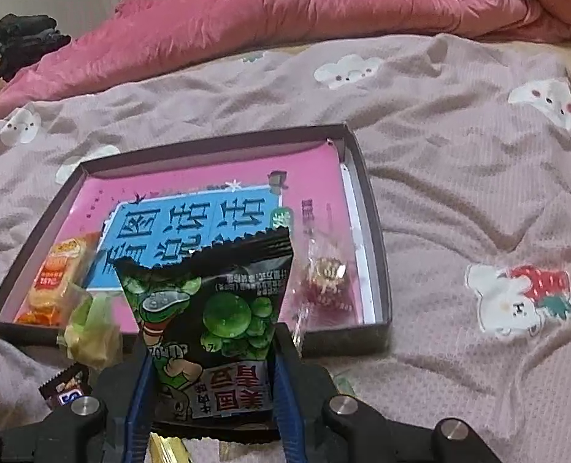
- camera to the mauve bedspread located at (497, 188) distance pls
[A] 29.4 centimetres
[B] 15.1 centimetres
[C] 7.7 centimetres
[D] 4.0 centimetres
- [A] 29.4 centimetres
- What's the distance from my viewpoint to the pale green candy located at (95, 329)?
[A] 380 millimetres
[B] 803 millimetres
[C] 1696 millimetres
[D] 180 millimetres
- [D] 180 millimetres
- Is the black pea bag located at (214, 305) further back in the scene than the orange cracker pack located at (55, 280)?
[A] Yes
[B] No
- [B] No
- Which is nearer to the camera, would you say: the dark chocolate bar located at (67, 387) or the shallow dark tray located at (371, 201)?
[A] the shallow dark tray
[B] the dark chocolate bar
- [B] the dark chocolate bar
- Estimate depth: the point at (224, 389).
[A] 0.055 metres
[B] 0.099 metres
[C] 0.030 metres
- [B] 0.099 metres
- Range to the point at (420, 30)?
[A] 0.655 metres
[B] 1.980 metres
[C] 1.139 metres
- [A] 0.655 metres
